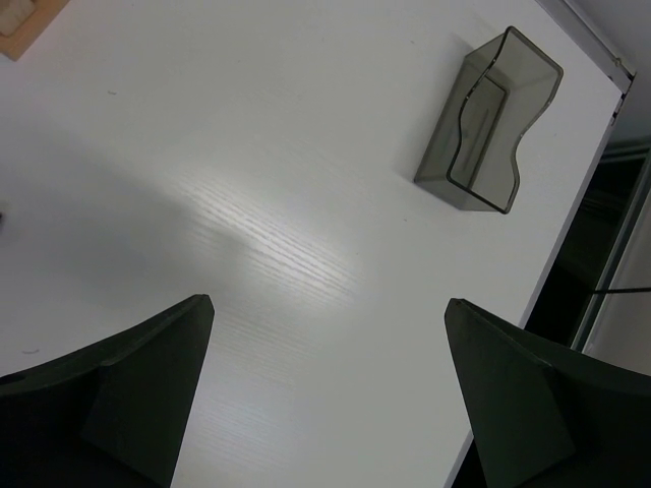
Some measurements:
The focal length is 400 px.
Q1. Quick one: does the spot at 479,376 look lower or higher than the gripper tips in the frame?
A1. lower

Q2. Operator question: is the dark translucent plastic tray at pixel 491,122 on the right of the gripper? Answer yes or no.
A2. yes

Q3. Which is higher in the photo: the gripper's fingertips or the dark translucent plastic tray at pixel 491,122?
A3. the dark translucent plastic tray at pixel 491,122

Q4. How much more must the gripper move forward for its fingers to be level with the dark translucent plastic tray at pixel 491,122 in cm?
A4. 31.9 cm

